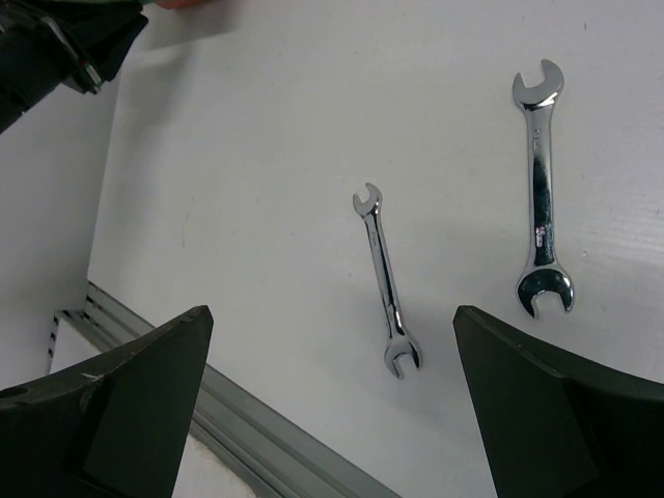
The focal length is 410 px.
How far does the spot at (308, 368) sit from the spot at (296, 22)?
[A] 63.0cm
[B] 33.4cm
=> [B]
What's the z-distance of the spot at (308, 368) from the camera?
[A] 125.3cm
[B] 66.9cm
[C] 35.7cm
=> [C]
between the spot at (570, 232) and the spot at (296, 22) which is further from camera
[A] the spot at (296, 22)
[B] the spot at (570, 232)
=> [A]
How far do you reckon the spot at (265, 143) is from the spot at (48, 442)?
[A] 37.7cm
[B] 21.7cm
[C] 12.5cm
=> [A]
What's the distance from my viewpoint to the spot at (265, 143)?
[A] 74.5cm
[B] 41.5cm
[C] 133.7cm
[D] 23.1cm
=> [B]
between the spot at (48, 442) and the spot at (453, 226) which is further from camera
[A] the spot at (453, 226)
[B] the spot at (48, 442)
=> [A]
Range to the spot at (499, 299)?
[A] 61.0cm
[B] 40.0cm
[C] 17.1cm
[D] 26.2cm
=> [D]
